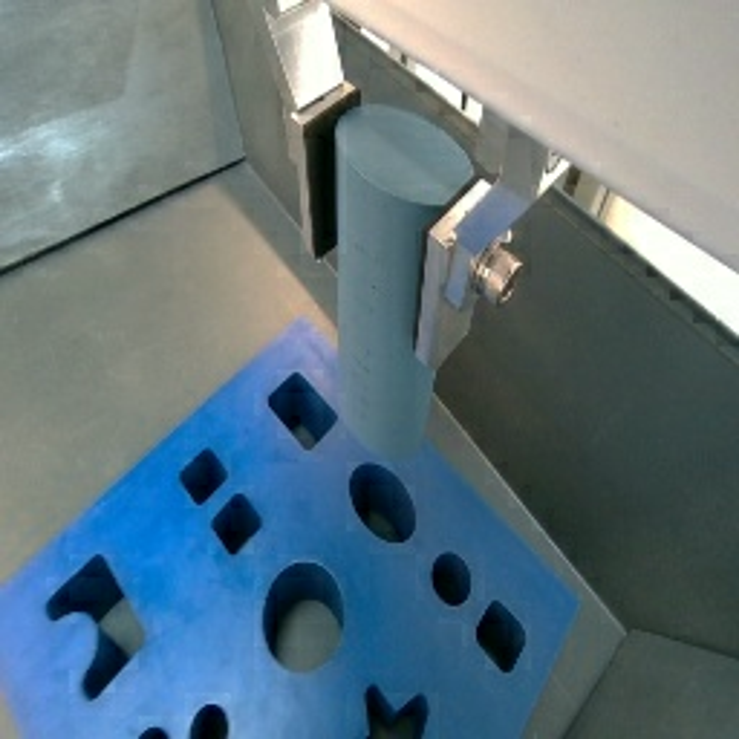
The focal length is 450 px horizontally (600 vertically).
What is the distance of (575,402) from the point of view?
0.288m

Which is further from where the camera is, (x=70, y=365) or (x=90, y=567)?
(x=70, y=365)

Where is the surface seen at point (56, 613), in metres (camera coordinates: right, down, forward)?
(-0.164, 0.098, 0.239)

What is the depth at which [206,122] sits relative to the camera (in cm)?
49.0

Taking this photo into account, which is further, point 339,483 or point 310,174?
point 339,483

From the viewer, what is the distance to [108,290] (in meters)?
0.408

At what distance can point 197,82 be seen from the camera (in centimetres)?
48.5

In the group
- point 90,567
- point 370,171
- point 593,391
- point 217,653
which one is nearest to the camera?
point 370,171

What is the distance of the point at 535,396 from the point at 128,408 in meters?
0.305

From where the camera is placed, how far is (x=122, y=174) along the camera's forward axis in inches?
17.80

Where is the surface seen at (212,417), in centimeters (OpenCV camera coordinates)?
(-9.7, 2.3, 29.3)

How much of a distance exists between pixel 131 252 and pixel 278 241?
0.463 feet

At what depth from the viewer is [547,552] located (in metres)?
0.314

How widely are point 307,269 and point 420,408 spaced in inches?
10.97

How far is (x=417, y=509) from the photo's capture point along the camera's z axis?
27.0 cm

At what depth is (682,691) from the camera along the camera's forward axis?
24.5 centimetres

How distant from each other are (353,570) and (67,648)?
147mm

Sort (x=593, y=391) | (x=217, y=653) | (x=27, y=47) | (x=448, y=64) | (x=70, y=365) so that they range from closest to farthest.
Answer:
(x=448, y=64) → (x=217, y=653) → (x=593, y=391) → (x=70, y=365) → (x=27, y=47)

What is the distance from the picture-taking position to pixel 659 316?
239 millimetres

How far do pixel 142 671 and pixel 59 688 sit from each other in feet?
0.126

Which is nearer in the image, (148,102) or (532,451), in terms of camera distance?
(532,451)

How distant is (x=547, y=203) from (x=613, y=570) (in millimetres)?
182

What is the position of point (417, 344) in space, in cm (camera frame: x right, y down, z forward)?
(1.8, -0.6, 14.4)
